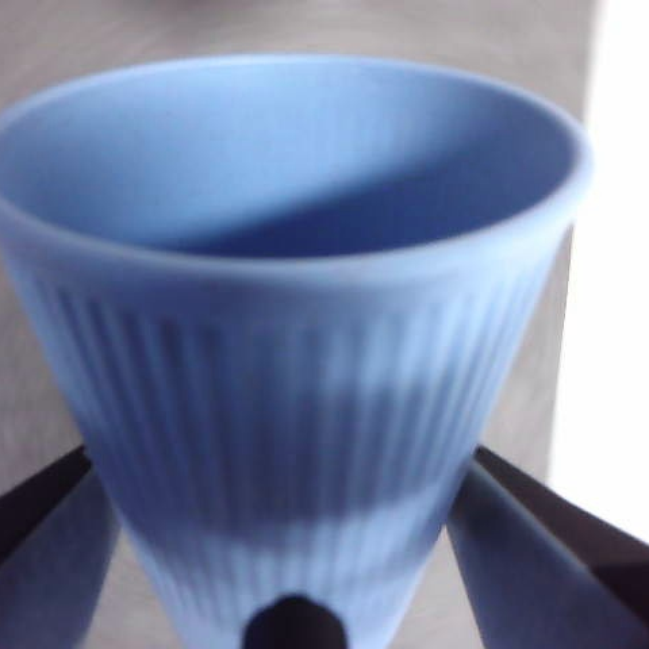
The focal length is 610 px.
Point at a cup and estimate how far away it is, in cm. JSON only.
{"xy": [237, 354], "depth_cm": 5.8}
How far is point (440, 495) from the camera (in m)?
0.089
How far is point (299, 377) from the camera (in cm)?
6.0
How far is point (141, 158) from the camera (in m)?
0.107
